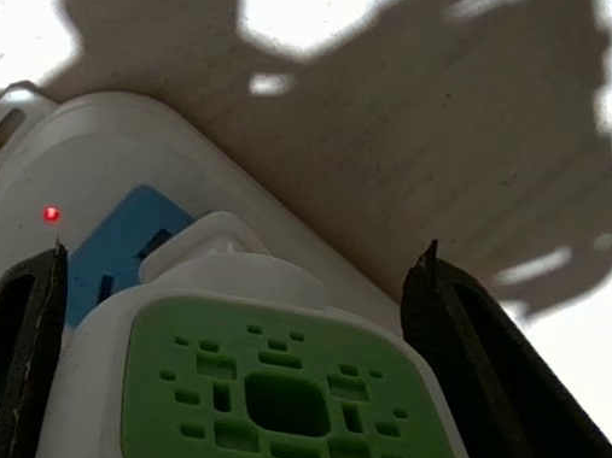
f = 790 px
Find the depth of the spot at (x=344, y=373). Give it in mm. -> 89 mm
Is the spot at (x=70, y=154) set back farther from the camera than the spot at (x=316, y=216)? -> no
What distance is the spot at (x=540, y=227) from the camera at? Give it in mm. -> 193 mm
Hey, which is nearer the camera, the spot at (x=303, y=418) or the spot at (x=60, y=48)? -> the spot at (x=303, y=418)
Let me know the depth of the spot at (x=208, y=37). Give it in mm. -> 159 mm
